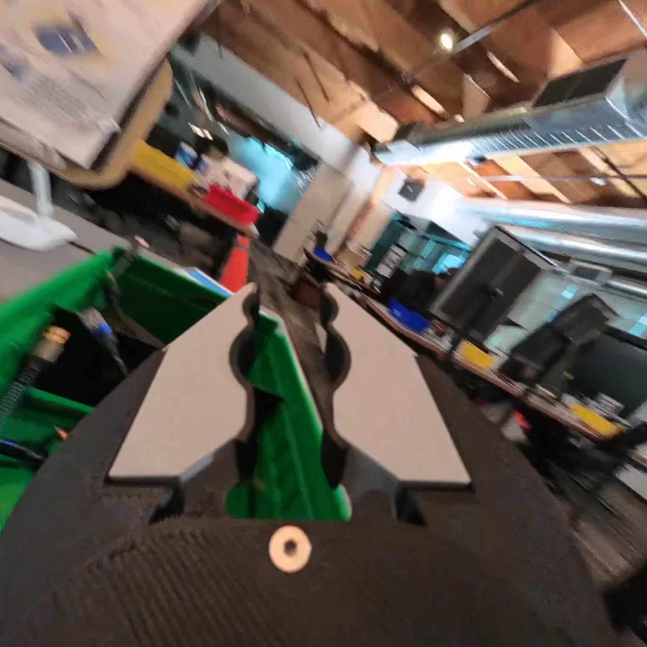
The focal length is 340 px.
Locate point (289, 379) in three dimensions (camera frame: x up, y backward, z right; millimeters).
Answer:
(-54, -324, -35)

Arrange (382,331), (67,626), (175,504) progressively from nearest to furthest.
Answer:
(67,626) < (175,504) < (382,331)

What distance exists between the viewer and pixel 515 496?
0.065m

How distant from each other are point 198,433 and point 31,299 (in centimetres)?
20.2

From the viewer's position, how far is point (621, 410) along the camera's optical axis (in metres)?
4.651

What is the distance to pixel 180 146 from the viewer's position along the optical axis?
7.307 feet

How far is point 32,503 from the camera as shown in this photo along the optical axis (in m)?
0.055

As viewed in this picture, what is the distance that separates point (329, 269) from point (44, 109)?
13.755 ft

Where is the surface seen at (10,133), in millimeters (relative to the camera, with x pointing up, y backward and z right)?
(228, -365, -377)

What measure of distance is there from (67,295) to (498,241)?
3.565 ft

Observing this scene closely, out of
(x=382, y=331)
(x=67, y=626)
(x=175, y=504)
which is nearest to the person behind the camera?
(x=67, y=626)

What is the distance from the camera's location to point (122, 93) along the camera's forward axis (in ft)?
1.400

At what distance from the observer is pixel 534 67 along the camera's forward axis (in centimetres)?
322.8

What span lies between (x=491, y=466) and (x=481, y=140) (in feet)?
14.646

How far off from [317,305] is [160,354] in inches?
188.10

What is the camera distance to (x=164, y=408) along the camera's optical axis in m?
0.074

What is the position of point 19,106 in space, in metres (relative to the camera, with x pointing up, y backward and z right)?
(0.263, -0.368, -0.370)

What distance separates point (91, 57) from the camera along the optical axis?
1.344 feet

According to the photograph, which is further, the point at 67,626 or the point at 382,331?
the point at 382,331

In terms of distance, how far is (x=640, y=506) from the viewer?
4.445m

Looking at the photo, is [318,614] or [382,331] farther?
[382,331]

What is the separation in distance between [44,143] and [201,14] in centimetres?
34.3
